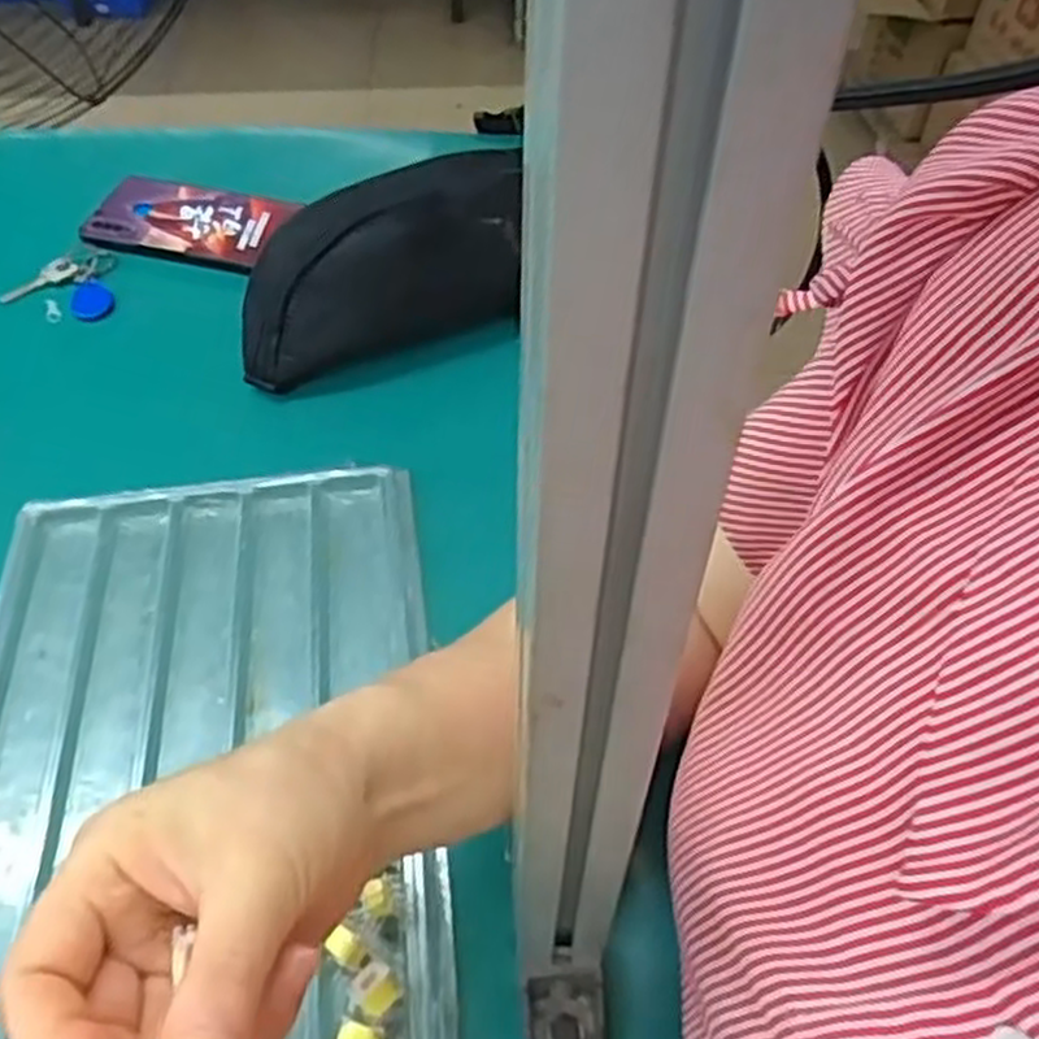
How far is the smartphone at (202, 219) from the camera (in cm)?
69.3
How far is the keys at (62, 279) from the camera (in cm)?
65.8
